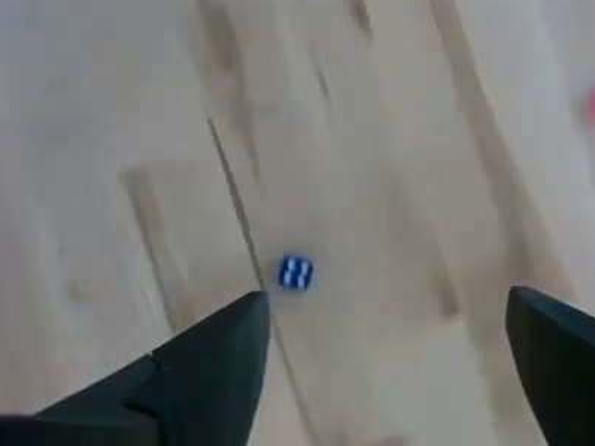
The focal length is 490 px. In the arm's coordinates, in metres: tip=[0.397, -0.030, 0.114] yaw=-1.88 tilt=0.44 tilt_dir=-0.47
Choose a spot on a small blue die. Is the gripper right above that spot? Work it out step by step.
Small blue die: at (297, 267)
Where the gripper would land: (354, 294)
Gap right in the image ≈ -0.026 m
Gap up in the image ≈ 0.013 m
Image right, in the arm's axes = (cos(yaw), sin(yaw)) = (cos(-1.88), sin(-1.88)) = (-0.304, -0.953)
Image up, in the arm's axes = (-sin(yaw), cos(yaw)) = (0.953, -0.304)
Move = gap right × image right + gap up × image up = -0.026 × (-0.304, -0.953) + 0.013 × (0.953, -0.304) = (0.020, 0.021) m
Goal = tip + move = (0.397, -0.030) + (0.020, 0.021) = (0.417, -0.009) m
Distance to move = √(0.020² + 0.021²) = 0.029 m
Lined up (within 0.02 m)? 0.029 ≥ 0.02, so no
